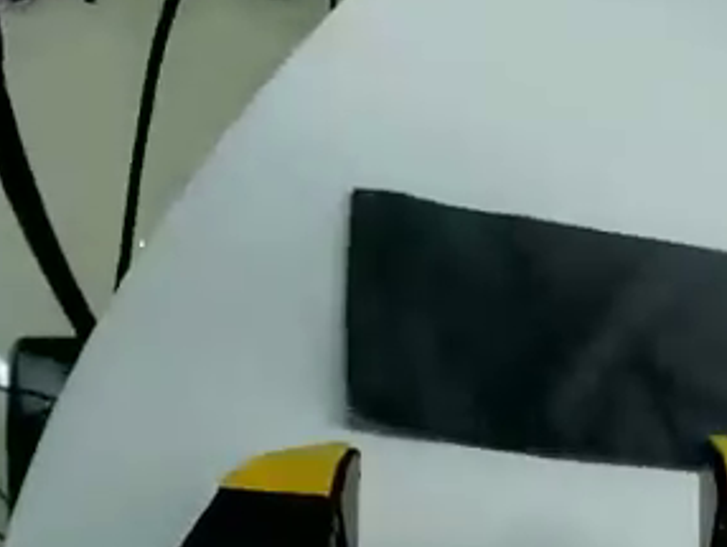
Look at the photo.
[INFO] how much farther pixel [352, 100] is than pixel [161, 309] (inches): 3
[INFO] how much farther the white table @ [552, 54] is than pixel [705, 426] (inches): 5
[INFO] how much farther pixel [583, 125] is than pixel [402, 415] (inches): 4
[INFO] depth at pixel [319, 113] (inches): 9
